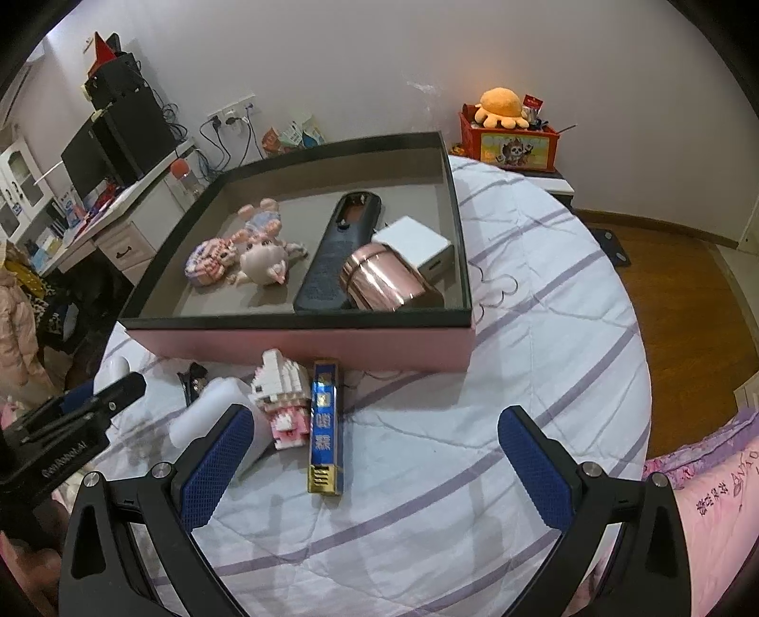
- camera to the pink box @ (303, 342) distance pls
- The distance between the lens and the pink box @ (303, 342) is 162 millimetres.
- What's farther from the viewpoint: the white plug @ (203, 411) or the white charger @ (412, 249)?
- Depth comparison of the white plug @ (203, 411) and the white charger @ (412, 249): the farther is the white charger.
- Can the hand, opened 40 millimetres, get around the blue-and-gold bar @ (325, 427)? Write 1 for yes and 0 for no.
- 1
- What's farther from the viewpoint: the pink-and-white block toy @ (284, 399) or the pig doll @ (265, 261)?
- Of the pair the pink-and-white block toy @ (284, 399) and the pig doll @ (265, 261), the one farther out is the pig doll.
